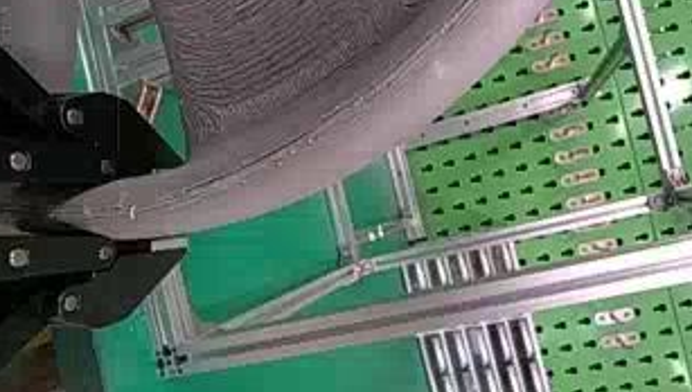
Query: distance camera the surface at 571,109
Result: 994 millimeters.
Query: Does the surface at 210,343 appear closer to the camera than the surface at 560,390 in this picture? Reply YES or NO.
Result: YES.
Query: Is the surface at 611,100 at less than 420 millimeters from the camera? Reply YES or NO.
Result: NO.
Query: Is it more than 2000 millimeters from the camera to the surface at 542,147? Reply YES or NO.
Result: NO.
